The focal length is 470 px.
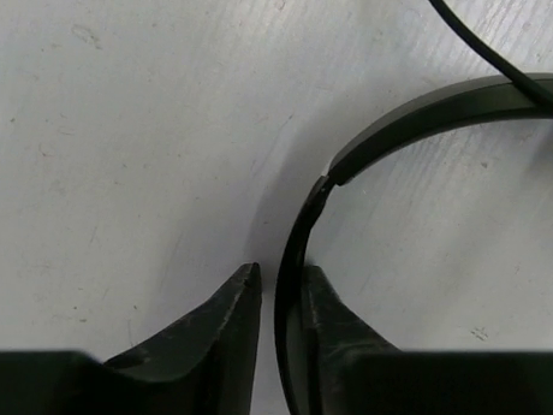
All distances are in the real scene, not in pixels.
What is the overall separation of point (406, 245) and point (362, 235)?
0.048 ft

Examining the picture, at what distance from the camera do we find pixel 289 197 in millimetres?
143

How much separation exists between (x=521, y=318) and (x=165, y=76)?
0.135 meters

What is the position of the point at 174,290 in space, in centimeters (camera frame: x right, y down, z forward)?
(-3.3, 2.7, 15.3)

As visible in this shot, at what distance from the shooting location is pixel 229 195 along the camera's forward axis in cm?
14.4

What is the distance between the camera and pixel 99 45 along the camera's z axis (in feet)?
0.437

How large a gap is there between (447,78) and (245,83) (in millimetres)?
57

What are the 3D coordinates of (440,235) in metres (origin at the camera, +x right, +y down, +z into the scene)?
(0.051, 0.009, 0.145)

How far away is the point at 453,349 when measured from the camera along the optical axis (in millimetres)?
156

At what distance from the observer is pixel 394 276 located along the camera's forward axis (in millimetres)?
149

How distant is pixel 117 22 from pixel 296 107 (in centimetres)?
5.4

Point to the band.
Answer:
(292, 261)

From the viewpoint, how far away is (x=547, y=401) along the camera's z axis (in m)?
0.031

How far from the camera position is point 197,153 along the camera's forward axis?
14.1cm

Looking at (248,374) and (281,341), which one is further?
(281,341)

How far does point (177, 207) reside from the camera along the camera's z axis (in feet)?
0.477

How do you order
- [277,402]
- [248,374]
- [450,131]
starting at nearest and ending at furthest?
[248,374] < [450,131] < [277,402]

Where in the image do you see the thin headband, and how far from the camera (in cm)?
(463, 110), 12.1 cm

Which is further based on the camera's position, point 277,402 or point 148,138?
point 277,402
